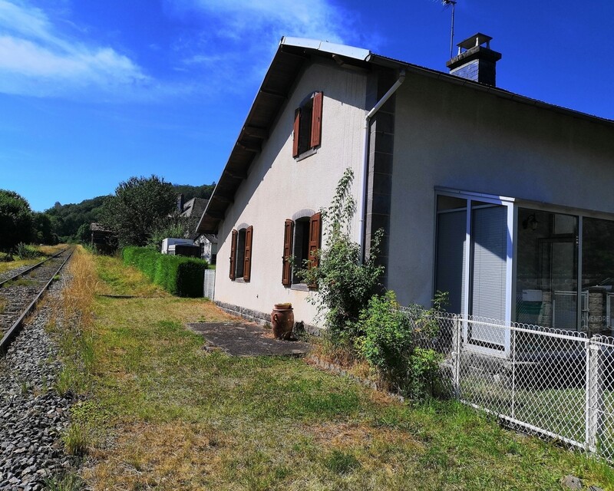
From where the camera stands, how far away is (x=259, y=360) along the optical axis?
730cm

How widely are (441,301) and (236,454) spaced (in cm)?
381

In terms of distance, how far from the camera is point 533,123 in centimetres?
858

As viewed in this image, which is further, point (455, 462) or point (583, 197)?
point (583, 197)

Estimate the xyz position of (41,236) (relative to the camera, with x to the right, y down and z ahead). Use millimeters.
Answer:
(-40090, -1334, 68500)

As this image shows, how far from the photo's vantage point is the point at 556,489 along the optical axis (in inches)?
128

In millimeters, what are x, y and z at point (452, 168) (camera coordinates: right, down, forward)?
(2508, -1330, 7812)

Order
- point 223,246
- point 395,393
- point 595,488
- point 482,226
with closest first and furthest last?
1. point 595,488
2. point 395,393
3. point 482,226
4. point 223,246

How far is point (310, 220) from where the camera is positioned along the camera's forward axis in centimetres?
934

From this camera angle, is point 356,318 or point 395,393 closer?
point 395,393

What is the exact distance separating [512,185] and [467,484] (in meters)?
6.32

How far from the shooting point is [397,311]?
5.69m

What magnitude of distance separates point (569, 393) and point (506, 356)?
153cm

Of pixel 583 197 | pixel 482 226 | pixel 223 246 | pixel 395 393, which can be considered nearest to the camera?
pixel 395 393

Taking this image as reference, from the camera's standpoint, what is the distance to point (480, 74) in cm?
1003

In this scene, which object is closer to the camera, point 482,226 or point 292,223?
point 482,226

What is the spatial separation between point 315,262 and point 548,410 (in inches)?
187

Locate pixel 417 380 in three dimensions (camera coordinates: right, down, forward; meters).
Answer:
(1.27, 1.54, 5.18)

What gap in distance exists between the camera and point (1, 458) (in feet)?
12.1

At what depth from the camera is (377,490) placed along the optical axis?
3215 millimetres

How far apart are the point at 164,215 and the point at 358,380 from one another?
40.6 meters

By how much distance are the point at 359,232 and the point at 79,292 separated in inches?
450

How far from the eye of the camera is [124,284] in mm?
21422
